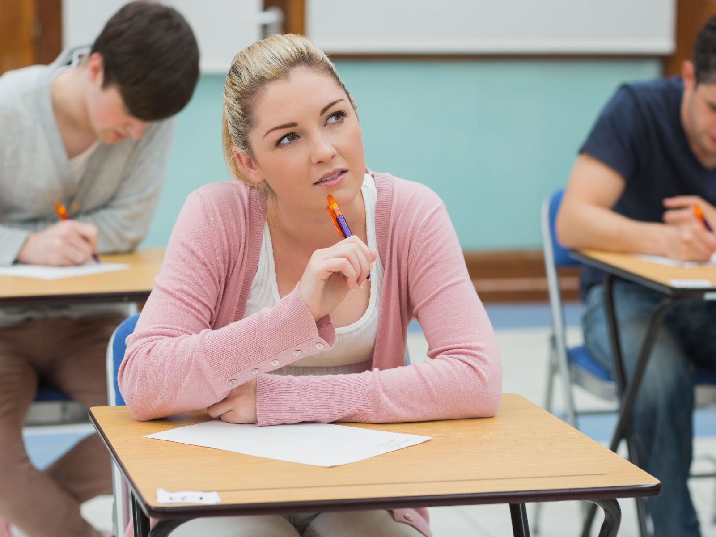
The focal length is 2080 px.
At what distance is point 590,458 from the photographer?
230 centimetres

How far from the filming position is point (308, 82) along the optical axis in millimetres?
2840

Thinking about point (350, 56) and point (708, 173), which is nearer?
point (708, 173)

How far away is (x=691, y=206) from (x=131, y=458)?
8.64 feet

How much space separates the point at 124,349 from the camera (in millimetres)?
2908

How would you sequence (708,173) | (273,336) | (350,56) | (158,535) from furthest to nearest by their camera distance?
(350,56) → (708,173) → (273,336) → (158,535)

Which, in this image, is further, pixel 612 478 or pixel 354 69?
pixel 354 69

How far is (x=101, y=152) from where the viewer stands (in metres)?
4.63

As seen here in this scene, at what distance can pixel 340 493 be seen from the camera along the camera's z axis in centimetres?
205

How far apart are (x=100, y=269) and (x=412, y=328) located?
425 cm

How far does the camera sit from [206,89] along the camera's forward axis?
9270 mm

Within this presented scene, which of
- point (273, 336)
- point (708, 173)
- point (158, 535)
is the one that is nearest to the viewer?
point (158, 535)

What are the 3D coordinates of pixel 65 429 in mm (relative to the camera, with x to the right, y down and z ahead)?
(-928, 512, 6605)

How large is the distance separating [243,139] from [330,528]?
61 centimetres

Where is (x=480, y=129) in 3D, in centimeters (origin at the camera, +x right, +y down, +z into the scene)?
(59, -66, 996)

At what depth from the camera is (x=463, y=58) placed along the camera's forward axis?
9780 millimetres

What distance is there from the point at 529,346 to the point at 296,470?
257 inches

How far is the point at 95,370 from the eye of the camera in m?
4.26

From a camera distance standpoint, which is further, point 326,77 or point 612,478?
point 326,77

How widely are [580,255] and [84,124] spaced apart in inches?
44.6

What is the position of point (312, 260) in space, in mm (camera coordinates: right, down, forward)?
(-55, -9, 2546)

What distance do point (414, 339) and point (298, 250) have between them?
533 centimetres

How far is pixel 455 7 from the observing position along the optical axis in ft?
31.5
